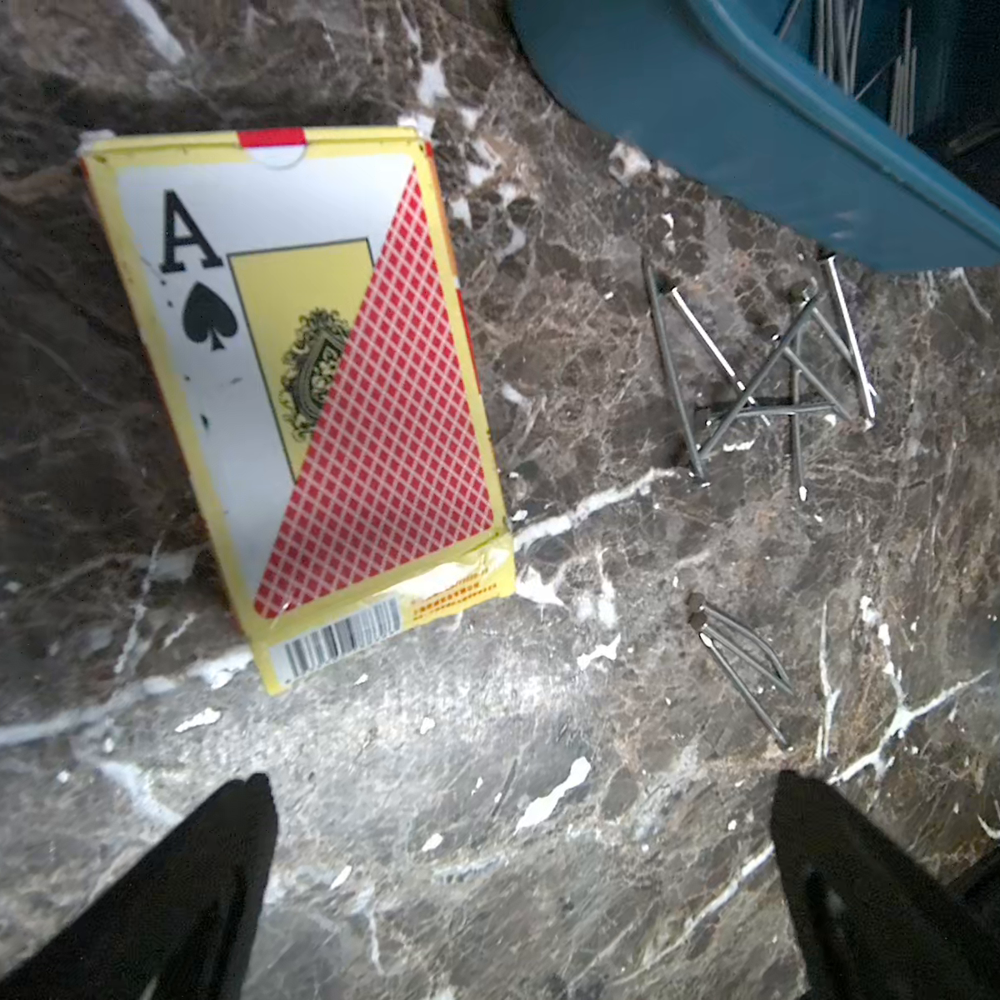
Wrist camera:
how far up or down should you move the gripper, in its own frame, to line up on the yellow cardboard playing-card box near x=281, y=234 in millimetres? Digits only. Use signs: + is up.
=> 79
On which side, left or right, of the fingers is the yellow cardboard playing-card box near x=281, y=234?
=> left
how far ahead of the gripper tips is the yellow cardboard playing-card box near x=281, y=234 along its axis
Report lengths in millimetres. Digits only.
=> 61
